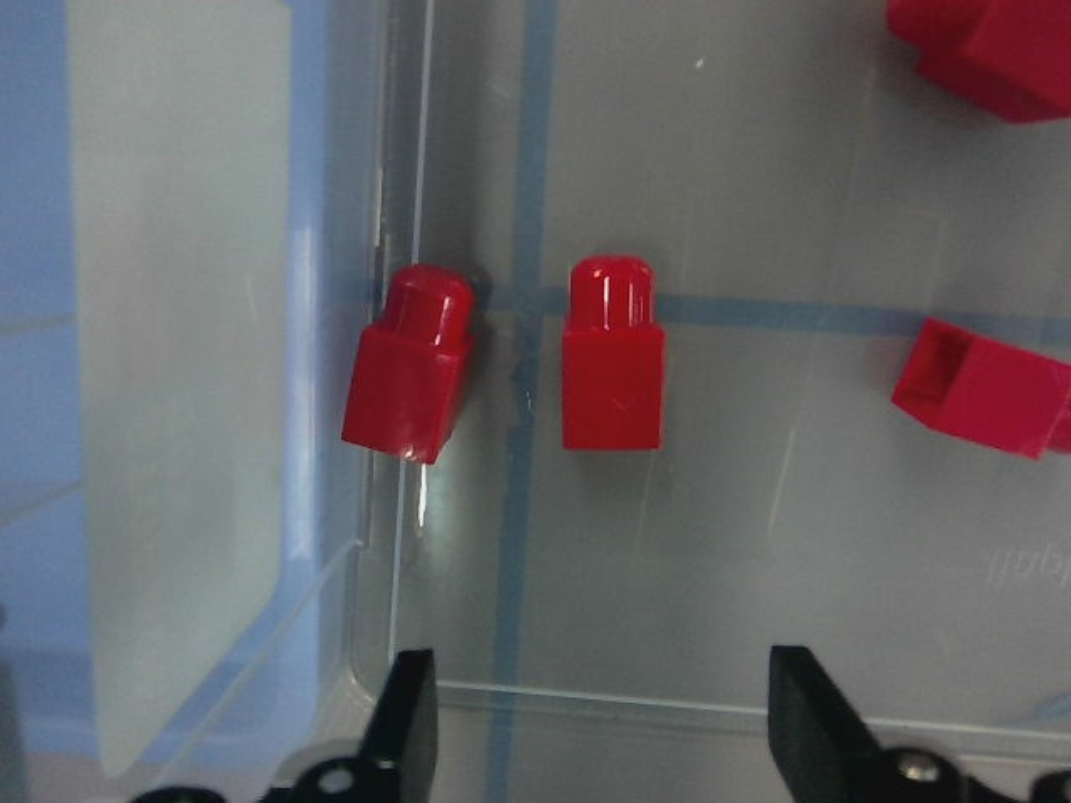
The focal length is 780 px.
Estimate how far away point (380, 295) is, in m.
0.264
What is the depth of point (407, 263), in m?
0.262
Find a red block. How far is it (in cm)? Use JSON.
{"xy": [414, 350], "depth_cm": 23.4}
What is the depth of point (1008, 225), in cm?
25.5
